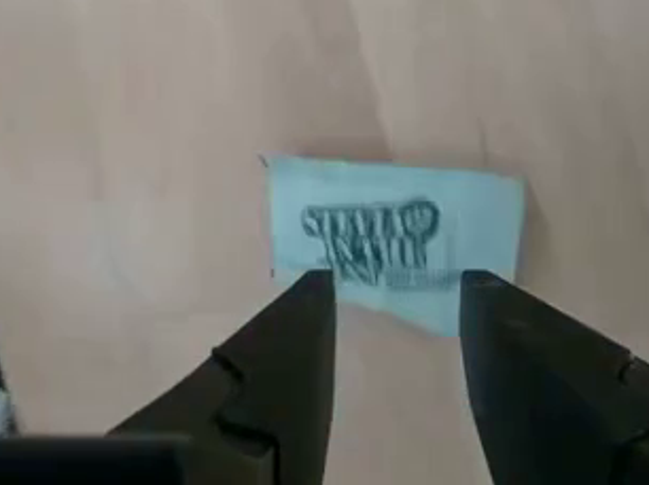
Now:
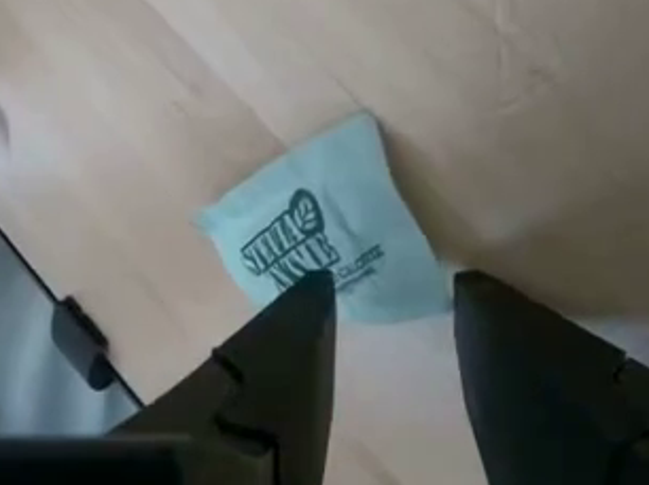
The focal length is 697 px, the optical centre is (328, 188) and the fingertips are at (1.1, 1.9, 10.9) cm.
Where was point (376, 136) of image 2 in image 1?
[521, 198]
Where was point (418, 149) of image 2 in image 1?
[546, 221]
